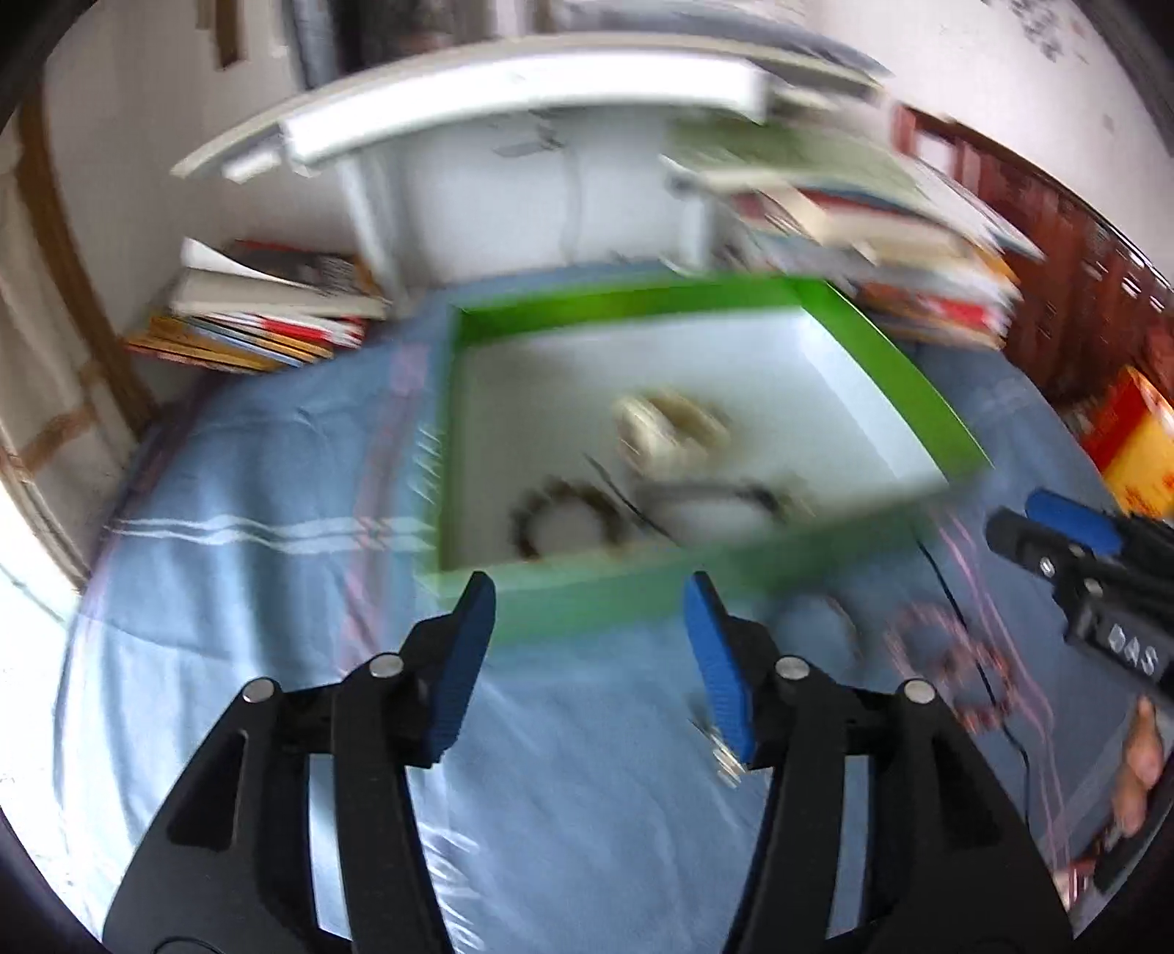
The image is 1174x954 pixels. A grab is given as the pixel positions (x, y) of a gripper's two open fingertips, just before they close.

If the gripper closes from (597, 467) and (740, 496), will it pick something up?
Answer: No

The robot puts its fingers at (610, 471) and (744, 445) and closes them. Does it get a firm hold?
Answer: Yes

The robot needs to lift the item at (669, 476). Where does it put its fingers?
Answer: [[605, 434], [740, 450]]

